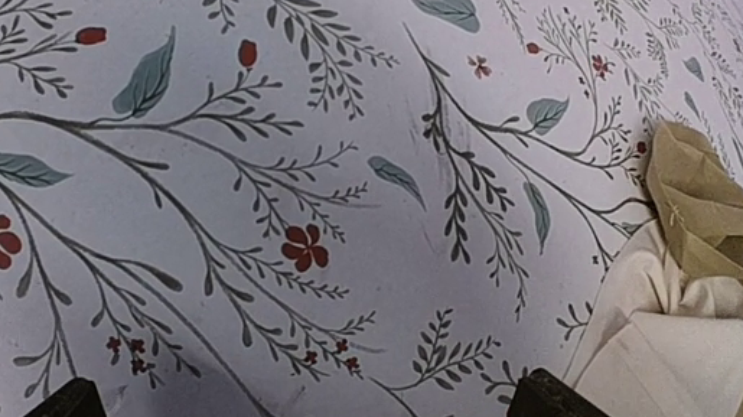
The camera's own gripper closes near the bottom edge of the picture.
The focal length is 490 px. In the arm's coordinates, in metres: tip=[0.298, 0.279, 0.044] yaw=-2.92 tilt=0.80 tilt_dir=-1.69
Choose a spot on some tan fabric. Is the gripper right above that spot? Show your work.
Tan fabric: pixel (711, 221)
Going straight down, the gripper lands at: (267, 383)
Gap right in the image ≈ 0.207 m
Gap up in the image ≈ 0.041 m
Image right, in the arm's axes = (cos(yaw), sin(yaw)) = (cos(-2.92), sin(-2.92)) = (-0.976, -0.220)
Image up, in the arm's axes = (-sin(yaw), cos(yaw)) = (0.220, -0.976)
Move = gap right × image right + gap up × image up = 0.207 × (-0.976, -0.220) + 0.041 × (0.220, -0.976) = (-0.193, -0.086) m
New position = tip + move = (0.298, 0.279) + (-0.193, -0.086) = (0.105, 0.193) m
Length of the move = √((-0.193)² + (-0.086)²) = 0.211 m
Lined up (within 0.02 m)? 0.211 ≥ 0.02, so no
